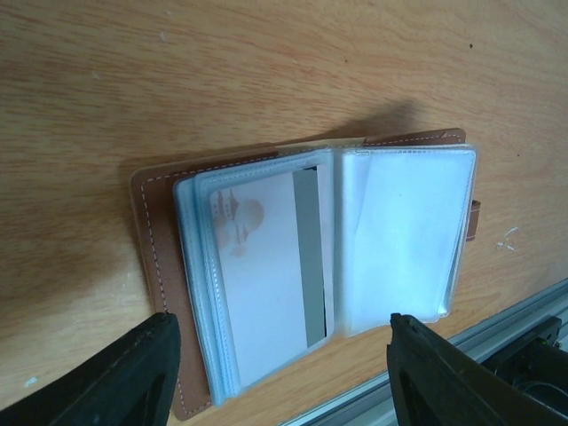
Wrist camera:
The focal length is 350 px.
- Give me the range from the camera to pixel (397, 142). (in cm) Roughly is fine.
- 16 cm
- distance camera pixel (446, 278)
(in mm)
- 170 mm
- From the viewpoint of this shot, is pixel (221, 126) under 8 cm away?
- No
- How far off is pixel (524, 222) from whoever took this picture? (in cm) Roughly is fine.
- 32 cm
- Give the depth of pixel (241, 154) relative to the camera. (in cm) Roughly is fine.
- 13 cm
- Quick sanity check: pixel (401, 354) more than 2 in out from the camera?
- Yes
